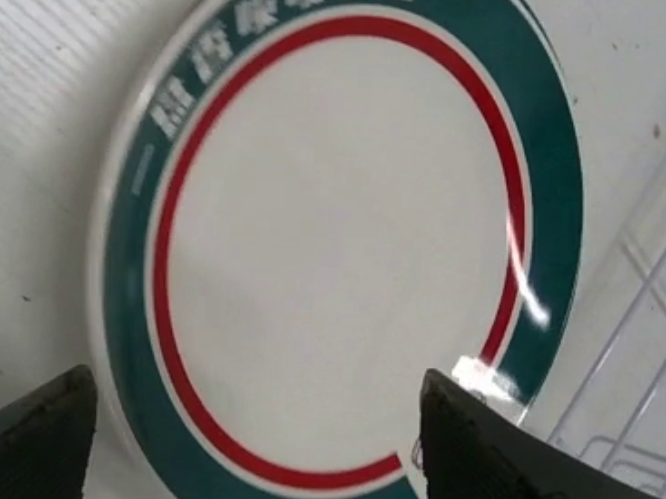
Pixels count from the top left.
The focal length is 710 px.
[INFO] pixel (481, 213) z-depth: 29.4 centimetres.
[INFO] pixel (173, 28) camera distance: 20.8 centimetres.
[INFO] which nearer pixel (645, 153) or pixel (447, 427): Pixel (447, 427).
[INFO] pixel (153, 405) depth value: 20.3 centimetres.
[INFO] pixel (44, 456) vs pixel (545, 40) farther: Pixel (545, 40).
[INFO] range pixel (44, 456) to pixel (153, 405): 9.2 centimetres.
